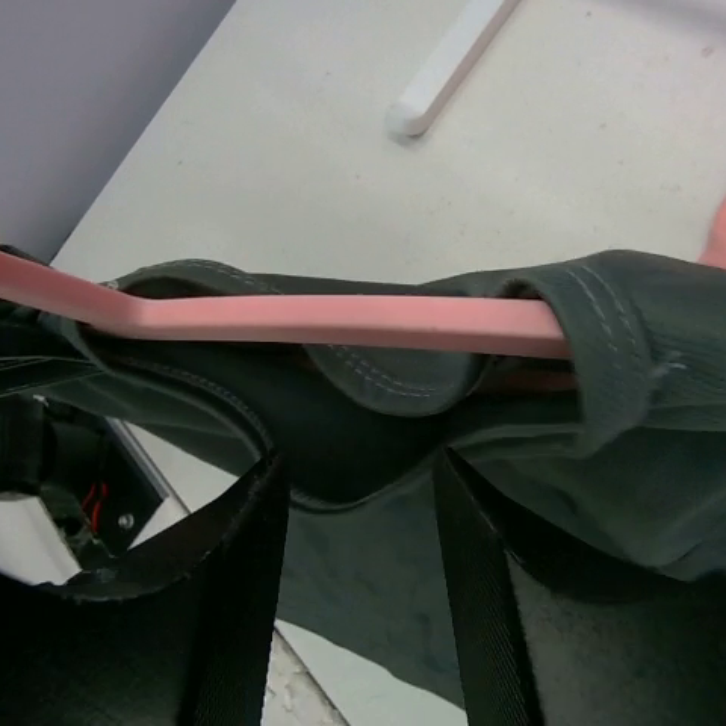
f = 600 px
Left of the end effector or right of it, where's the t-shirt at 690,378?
right
